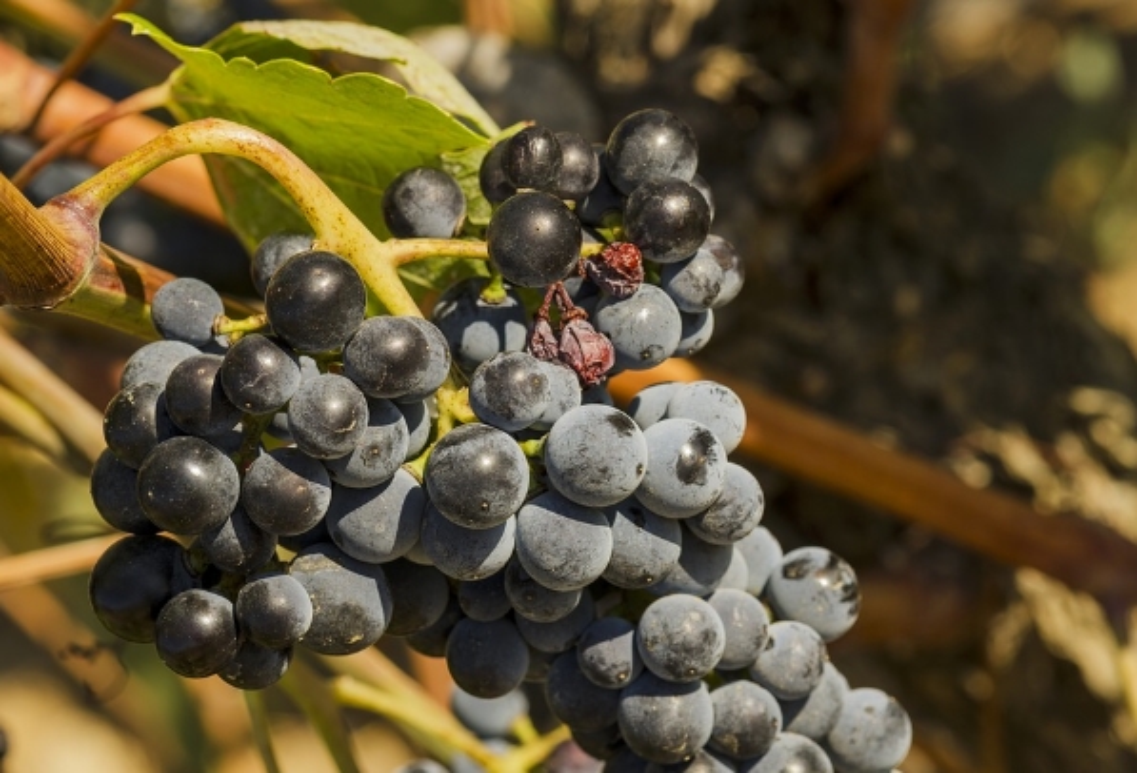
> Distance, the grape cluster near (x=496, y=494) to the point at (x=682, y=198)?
53 mm
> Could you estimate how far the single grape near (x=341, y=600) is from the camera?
303 mm
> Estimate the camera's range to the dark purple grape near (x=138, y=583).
306 mm
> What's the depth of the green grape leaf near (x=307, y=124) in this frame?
340 mm
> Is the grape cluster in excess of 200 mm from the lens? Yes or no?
yes
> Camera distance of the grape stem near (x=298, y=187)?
299 mm
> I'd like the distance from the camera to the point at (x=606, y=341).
307 mm
